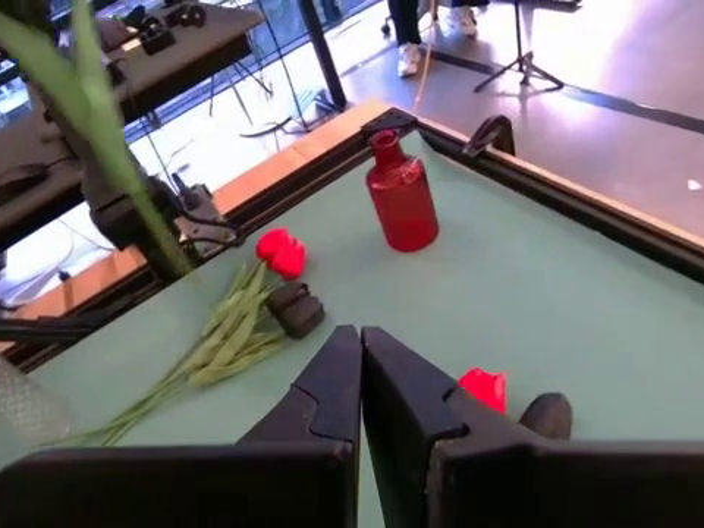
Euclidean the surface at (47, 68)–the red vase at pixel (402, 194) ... 32 cm
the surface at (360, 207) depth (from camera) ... 60 cm
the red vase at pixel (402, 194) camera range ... 47 cm
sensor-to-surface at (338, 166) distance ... 67 cm
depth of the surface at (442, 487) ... 6 cm
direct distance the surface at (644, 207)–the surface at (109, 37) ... 166 cm
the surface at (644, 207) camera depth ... 163 cm
